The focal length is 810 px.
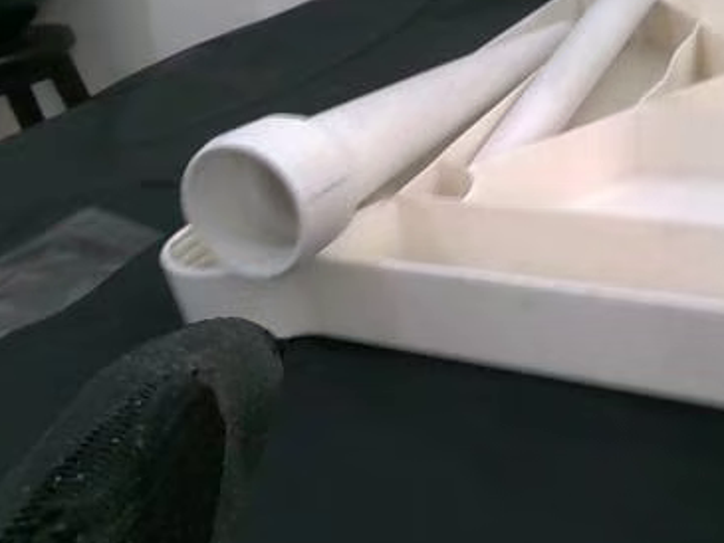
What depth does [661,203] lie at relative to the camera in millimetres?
312

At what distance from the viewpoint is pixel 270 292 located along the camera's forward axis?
0.28 m

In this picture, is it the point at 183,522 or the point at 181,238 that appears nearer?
the point at 183,522

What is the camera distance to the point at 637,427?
0.22 meters

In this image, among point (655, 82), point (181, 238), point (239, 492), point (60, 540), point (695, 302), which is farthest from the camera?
point (655, 82)

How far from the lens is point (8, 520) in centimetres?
6.5

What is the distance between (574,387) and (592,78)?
0.683ft

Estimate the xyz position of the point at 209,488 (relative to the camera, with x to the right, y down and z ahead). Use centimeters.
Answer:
(-1.4, 2.1, 8.1)

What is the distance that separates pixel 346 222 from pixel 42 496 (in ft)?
0.70

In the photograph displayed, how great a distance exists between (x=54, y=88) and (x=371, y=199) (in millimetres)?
936

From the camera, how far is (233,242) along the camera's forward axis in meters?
0.27

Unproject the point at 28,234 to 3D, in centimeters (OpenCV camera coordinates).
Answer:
(-17.0, -1.9, 43.8)

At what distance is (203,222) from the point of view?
0.890 ft

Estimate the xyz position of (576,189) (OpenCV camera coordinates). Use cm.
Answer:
(8.8, -3.3, 32.2)

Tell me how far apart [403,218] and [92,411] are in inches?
8.64

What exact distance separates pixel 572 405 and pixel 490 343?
3.1 cm

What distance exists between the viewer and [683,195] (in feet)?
1.02

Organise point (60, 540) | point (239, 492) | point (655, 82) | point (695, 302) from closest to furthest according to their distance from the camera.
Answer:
1. point (60, 540)
2. point (239, 492)
3. point (695, 302)
4. point (655, 82)

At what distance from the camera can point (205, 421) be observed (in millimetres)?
80

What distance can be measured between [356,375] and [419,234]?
0.05 meters

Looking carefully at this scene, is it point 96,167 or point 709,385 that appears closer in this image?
point 709,385

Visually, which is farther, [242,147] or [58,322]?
[58,322]

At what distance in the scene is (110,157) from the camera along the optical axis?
0.53 m
